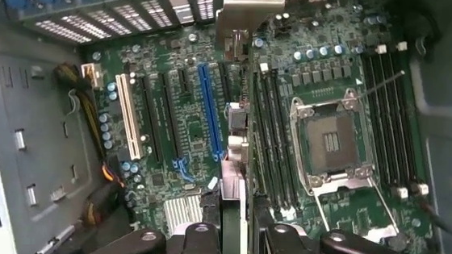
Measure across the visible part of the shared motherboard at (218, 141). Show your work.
Physical size: about 31.1 cm
Opposite edges: (112, 157), (414, 113)
Size in the image = sqrt((414 - 112)^2 + (157 - 113)^2) = 305 px
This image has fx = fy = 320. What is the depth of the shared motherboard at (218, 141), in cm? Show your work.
Distance = focal length * physical size / size in the image = 320 * 31.1 / 305 = 32.6 cm
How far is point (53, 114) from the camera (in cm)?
25.7
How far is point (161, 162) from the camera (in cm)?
32.0
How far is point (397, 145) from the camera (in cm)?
31.8
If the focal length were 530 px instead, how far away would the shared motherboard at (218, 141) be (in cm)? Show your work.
Distance = focal length * physical size / size in the image = 530 * 31.1 / 305 = 54.0 cm
